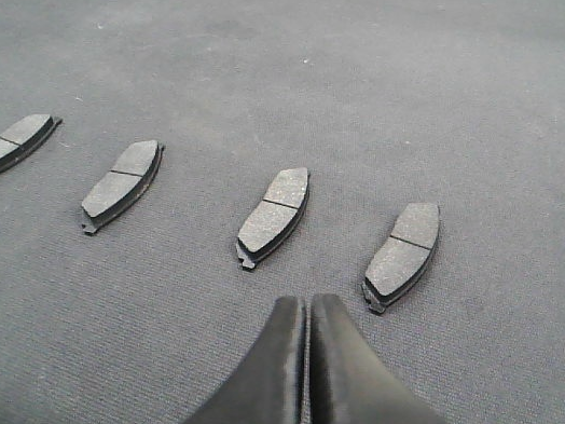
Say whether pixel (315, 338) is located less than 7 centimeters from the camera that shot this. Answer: no
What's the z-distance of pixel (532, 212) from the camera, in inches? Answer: 16.9 inches
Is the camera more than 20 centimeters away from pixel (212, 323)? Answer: yes
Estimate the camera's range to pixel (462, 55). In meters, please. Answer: 0.606 meters
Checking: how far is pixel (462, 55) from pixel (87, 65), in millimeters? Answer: 430 millimeters
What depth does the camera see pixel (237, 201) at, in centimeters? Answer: 45.7 centimeters
